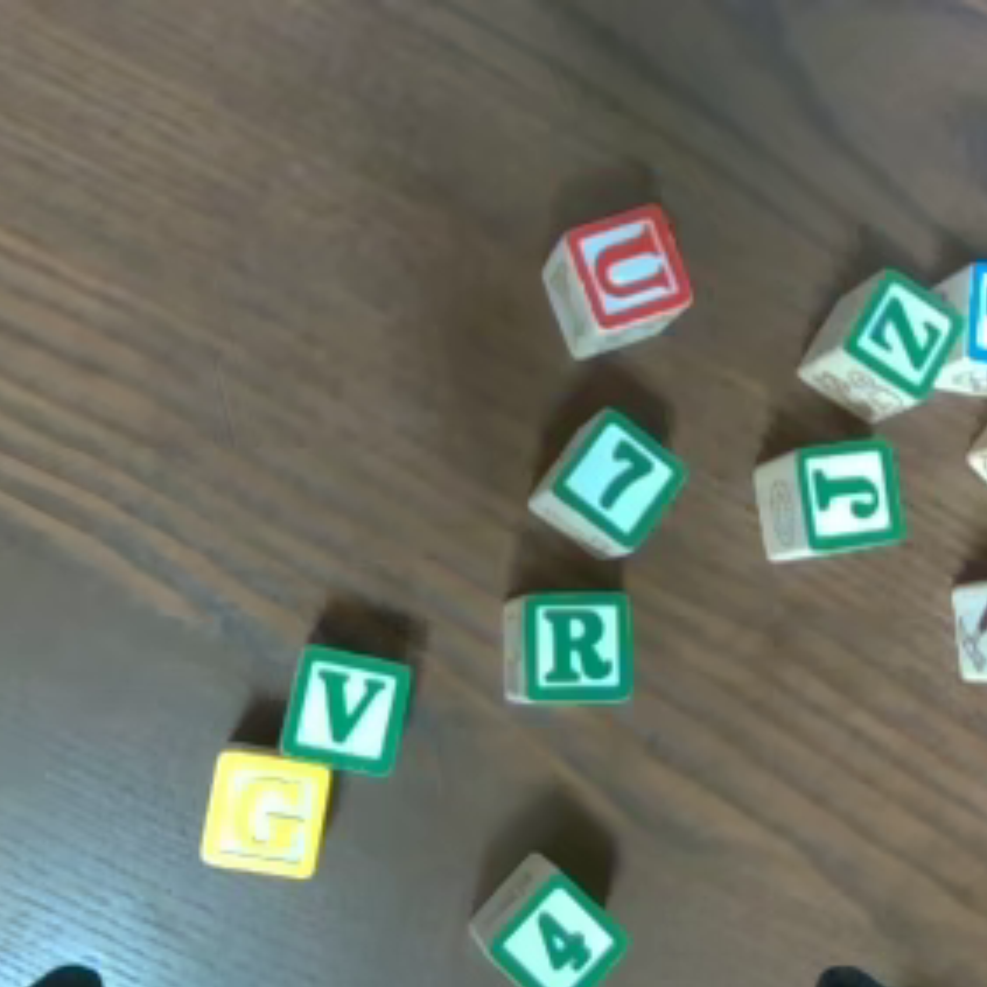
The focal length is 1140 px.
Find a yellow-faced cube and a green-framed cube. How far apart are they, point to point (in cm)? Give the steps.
Yellow-faced cube: at (264, 817), depth ≈ 30.0 cm
Green-framed cube: at (355, 687), depth ≈ 30.5 cm
Gap in the image plane ≈ 4.1 cm
Depth gap = 30.5 − 30.0 = 0.5 cm
Total distance = √(gap in the image plane² + depth gap²) = √(4.1² + 0.5²) = 4.1 cm
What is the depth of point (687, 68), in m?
0.354
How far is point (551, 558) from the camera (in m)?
0.344
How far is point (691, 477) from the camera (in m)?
0.350
